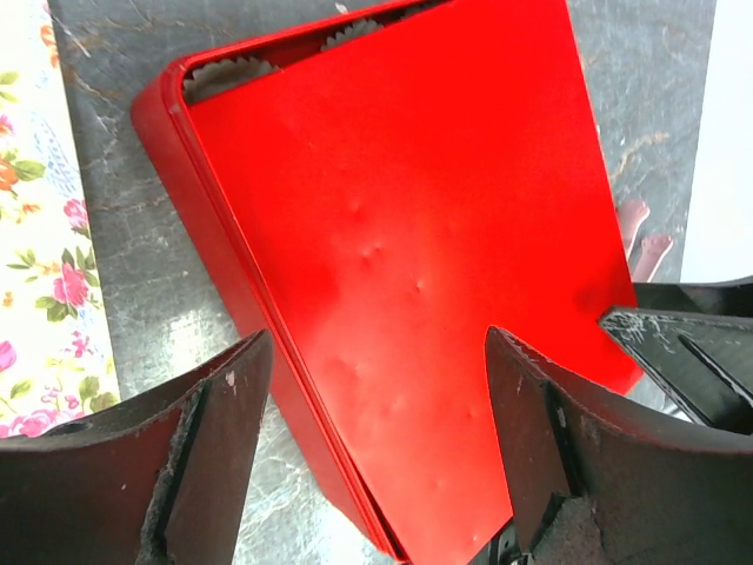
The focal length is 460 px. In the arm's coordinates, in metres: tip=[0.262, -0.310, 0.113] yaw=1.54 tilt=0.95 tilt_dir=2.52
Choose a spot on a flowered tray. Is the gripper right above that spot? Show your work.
Flowered tray: pixel (59, 379)
Spot straight below the gripper: (324, 323)
Error right in the image: about -0.082 m
Error up in the image: about -0.024 m
Image right, in the arm's axes = (cos(yaw), sin(yaw)) = (cos(1.54), sin(1.54)) = (0.031, 1.000)
Image up, in the arm's axes = (-sin(yaw), cos(yaw)) = (-1.000, 0.031)
Move = error right * image right + error up * image up = -0.082 * (0.031, 1.000) + (-0.024) * (-1.000, 0.031) = (0.021, -0.083) m
Target = tip + move = (0.262, -0.310) + (0.021, -0.083) = (0.283, -0.393) m
Distance to move = sqrt(0.021^2 + (-0.083)^2) = 0.086 m
Lined up (within 0.02 m)? 0.086 >= 0.02, so no
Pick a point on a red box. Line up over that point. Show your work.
Red box: pixel (393, 197)
Spot straight below the gripper: (324, 323)
Error right in the image: about 0.033 m
Error up in the image: about 0.048 m
Image right, in the arm's axes = (cos(yaw), sin(yaw)) = (cos(1.54), sin(1.54)) = (0.031, 1.000)
Image up, in the arm's axes = (-sin(yaw), cos(yaw)) = (-1.000, 0.031)
Move = error right * image right + error up * image up = 0.033 * (0.031, 1.000) + 0.048 * (-1.000, 0.031) = (-0.047, 0.034) m
Target = tip + move = (0.262, -0.310) + (-0.047, 0.034) = (0.215, -0.276) m
Distance to move = sqrt((-0.047)^2 + 0.034^2) = 0.058 m
Lined up already (within 0.02 m)? 0.058 >= 0.02, so no
